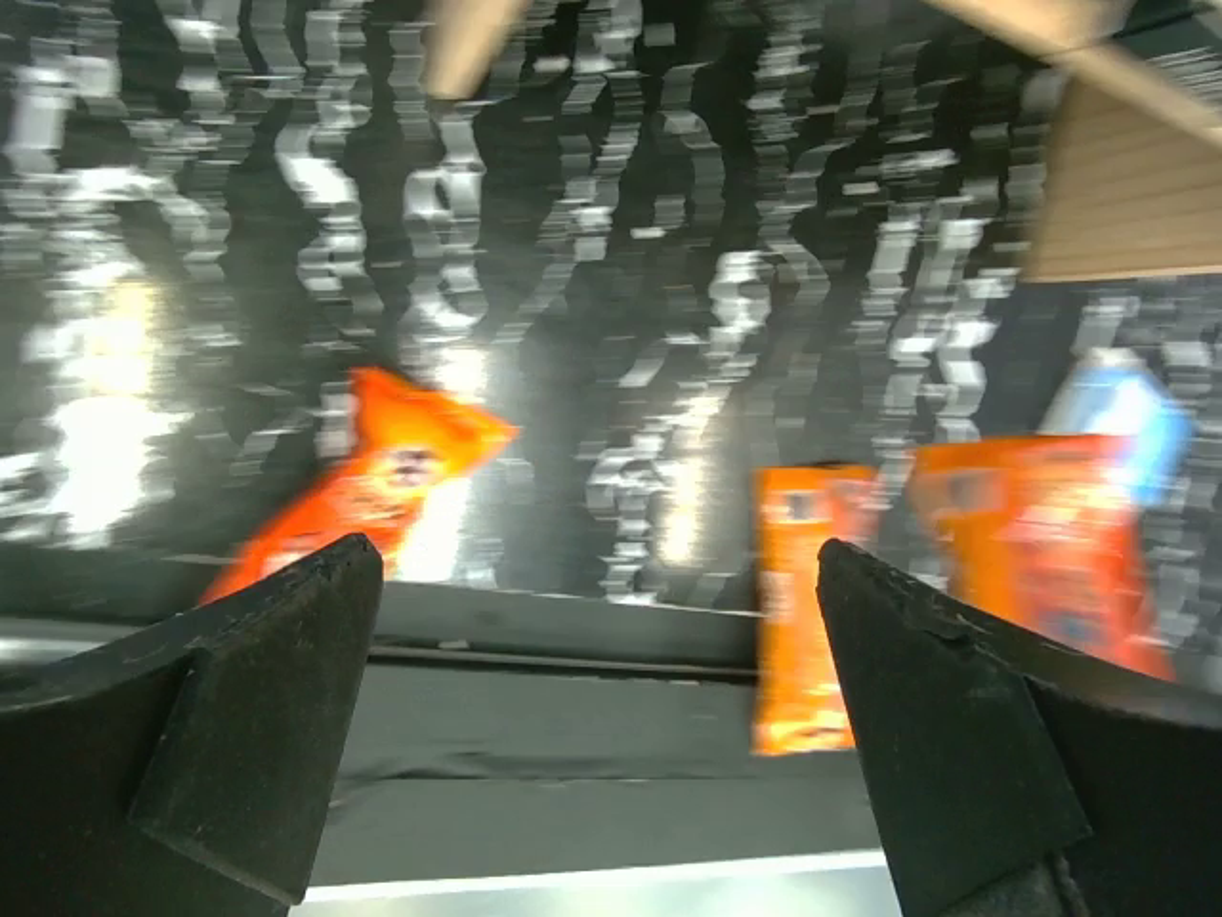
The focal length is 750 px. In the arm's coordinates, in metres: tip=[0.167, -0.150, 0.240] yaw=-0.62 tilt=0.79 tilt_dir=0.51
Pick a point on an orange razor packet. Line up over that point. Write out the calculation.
Orange razor packet: pixel (808, 507)
Spot straight below the gripper: (427, 438)
Offset right in the picture ≈ 0.217 m
Offset up in the picture ≈ -0.050 m
Picture right, in the arm's axes = (cos(yaw), sin(yaw)) = (cos(-0.62), sin(-0.62)) = (0.814, -0.581)
Picture up, in the arm's axes = (-sin(yaw), cos(yaw)) = (0.581, 0.814)
Move = offset right · picture right + offset up · picture up = 0.217 · (0.814, -0.581) + (-0.050) · (0.581, 0.814) = (0.148, -0.167) m
Goal = tip + move = (0.167, -0.150) + (0.148, -0.167) = (0.315, -0.317) m
Length of the move = √(0.148² + (-0.167)²) = 0.223 m
Lined up already (within 0.02 m)? 0.223 ≥ 0.02, so no
